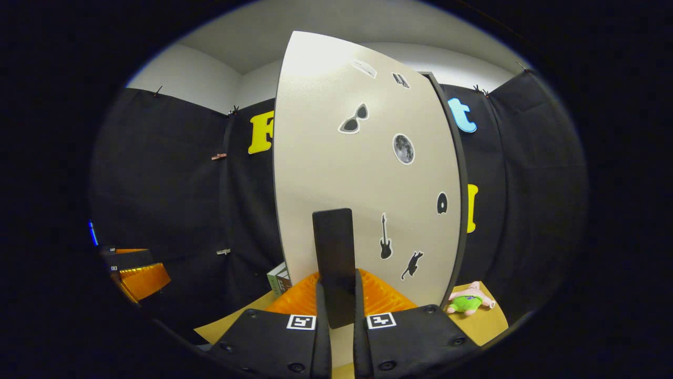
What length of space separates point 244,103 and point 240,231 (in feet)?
2.793

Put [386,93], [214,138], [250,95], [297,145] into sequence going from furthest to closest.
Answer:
[250,95] → [214,138] → [386,93] → [297,145]

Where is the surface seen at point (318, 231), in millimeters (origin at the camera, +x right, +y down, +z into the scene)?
(-14, 32, 122)

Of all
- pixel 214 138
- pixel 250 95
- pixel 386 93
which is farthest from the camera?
pixel 250 95

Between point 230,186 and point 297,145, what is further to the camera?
point 230,186

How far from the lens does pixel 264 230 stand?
675 millimetres

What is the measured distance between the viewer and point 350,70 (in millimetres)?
160

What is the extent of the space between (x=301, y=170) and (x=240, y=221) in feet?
2.259

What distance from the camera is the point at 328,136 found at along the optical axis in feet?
0.485

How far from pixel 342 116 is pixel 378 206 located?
0.111 metres

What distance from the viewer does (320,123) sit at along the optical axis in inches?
5.73

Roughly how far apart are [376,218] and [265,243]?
26.10 inches

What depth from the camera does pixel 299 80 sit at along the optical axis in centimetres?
13.9

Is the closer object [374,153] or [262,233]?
[374,153]

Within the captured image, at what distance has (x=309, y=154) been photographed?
0.141 metres

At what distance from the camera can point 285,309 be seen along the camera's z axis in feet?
0.252

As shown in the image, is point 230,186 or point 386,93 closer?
point 386,93

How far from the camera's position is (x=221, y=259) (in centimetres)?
55.7

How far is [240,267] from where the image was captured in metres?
0.650

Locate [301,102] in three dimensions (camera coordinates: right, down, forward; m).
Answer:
(-0.035, -0.101, 0.139)

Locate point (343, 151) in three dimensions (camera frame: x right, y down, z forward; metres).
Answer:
(0.005, -0.045, 0.153)

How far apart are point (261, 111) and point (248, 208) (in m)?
0.536

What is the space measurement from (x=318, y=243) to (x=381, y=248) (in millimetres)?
81
